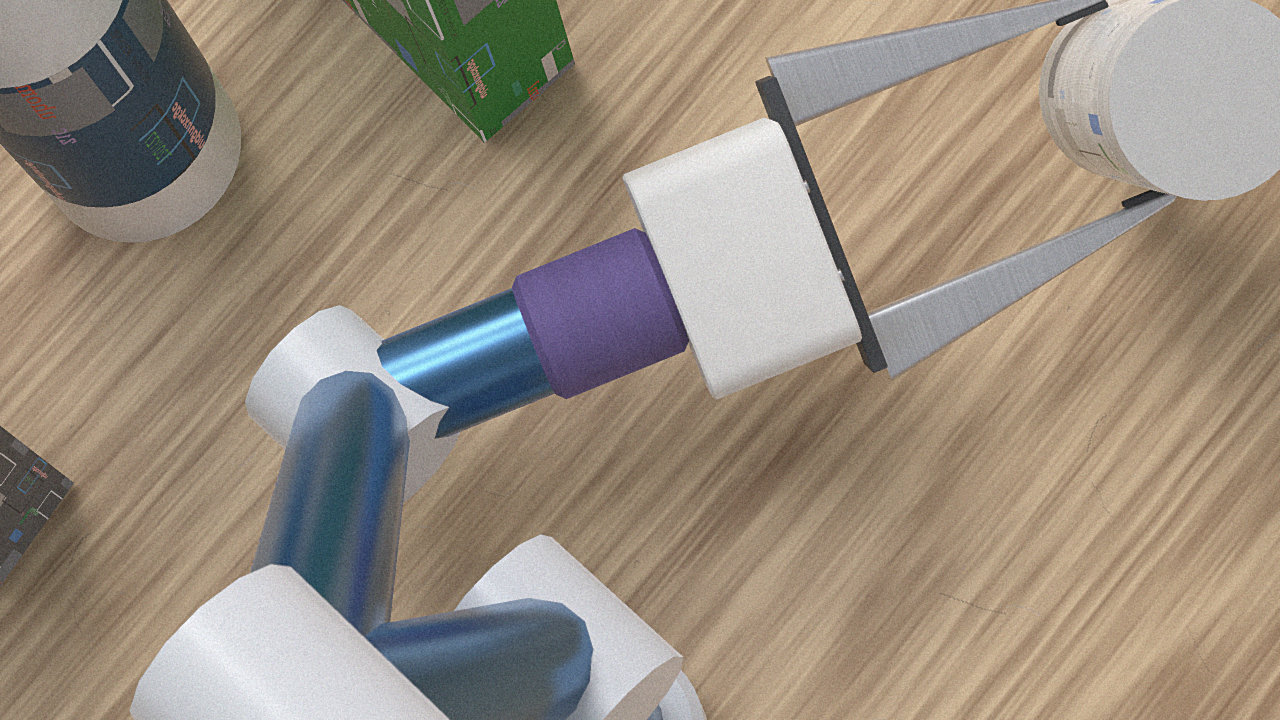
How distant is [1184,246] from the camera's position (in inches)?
36.24

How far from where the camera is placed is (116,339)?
0.96m

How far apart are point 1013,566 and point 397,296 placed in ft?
0.91

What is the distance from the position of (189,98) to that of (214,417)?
0.13 m

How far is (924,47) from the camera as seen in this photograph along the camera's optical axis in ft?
2.65

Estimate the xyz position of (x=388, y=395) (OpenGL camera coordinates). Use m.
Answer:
(-0.088, -0.012, -0.785)

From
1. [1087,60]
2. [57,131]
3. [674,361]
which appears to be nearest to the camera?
[1087,60]

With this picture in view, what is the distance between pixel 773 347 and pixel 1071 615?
0.18 meters

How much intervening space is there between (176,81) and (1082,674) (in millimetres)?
424

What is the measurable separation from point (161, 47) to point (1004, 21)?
322 millimetres

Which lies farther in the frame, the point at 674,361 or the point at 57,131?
the point at 674,361

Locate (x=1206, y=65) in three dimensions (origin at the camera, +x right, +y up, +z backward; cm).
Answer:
(18.8, 9.8, -74.7)

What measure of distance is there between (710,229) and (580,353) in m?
0.06

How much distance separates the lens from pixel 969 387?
91.1 centimetres

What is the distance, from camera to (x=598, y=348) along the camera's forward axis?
79.8 cm

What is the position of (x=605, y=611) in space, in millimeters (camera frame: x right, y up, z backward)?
(-11, -78, -699)

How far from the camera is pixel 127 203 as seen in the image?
93.1 centimetres

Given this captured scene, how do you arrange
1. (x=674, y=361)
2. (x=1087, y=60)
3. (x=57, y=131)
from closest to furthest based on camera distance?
(x=1087, y=60) < (x=57, y=131) < (x=674, y=361)

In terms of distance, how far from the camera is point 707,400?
92.1 cm

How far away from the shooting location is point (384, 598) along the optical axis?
61.8cm

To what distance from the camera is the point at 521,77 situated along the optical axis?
0.95 metres

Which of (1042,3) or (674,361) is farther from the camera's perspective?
(674,361)
